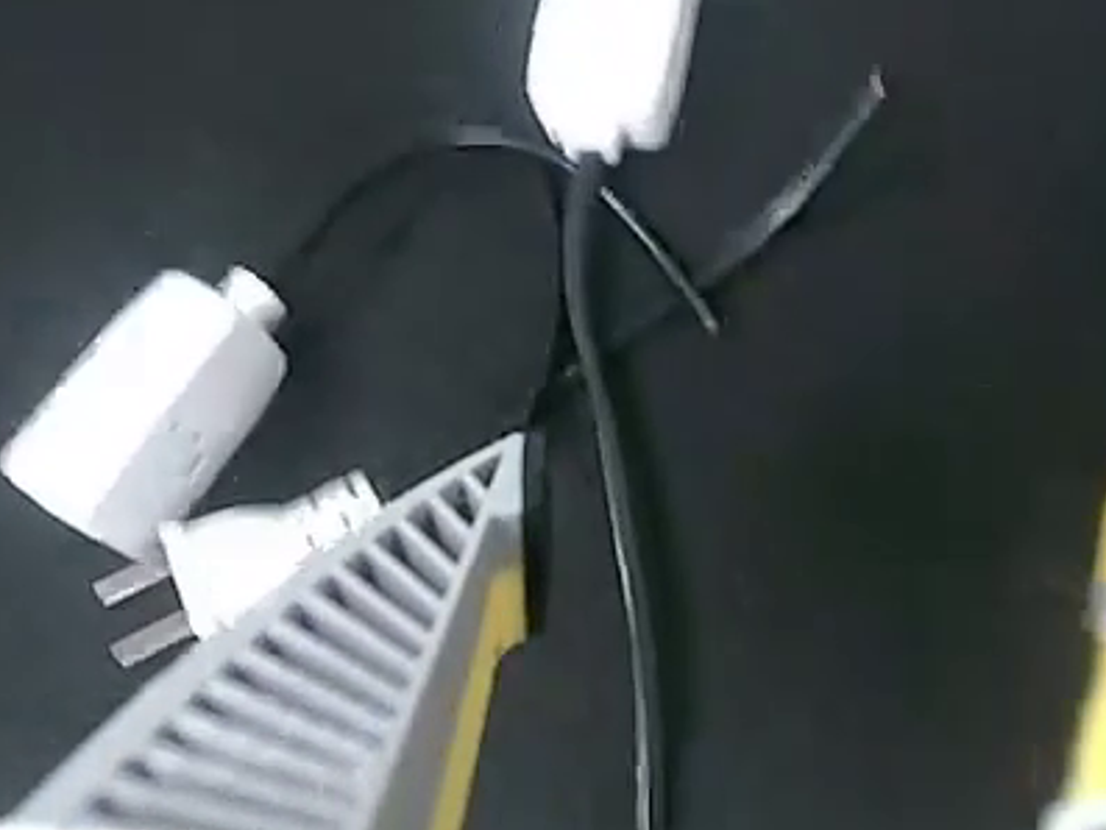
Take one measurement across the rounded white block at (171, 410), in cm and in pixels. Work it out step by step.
Real size ≈ 3.2 cm
Edge pixels: (89, 345), (228, 456)
Size in the image = sqrt((228 - 89)^2 + (456 - 345)^2) = 178 px
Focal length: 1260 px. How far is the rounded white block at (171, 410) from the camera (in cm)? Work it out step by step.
Depth = focal length * real size / size in the image = 1260 * 3.2 / 178 = 22.7 cm
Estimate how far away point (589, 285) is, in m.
0.24
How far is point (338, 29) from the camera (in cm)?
27.3
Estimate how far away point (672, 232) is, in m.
0.24
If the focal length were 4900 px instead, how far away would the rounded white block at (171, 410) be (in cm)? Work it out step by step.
Depth = focal length * real size / size in the image = 4900 * 3.2 / 178 = 88.1 cm
